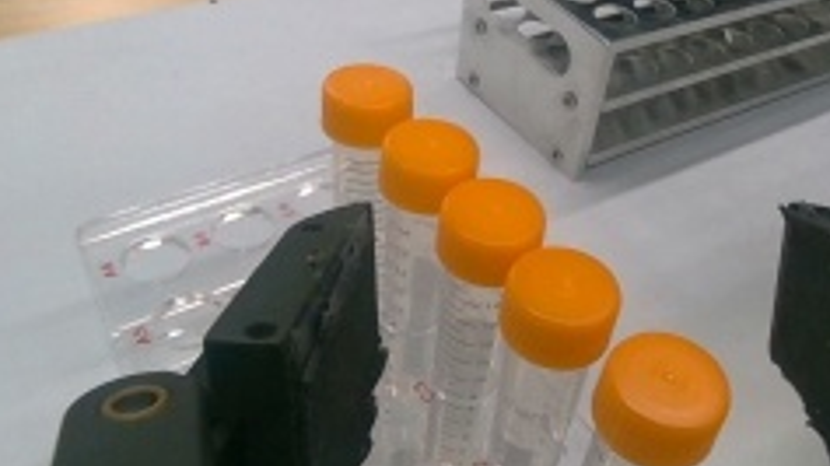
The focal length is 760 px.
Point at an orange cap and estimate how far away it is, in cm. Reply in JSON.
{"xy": [558, 296], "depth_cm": 13.2}
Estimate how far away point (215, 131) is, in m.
0.354
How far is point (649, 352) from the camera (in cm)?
13.7
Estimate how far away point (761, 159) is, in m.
0.388
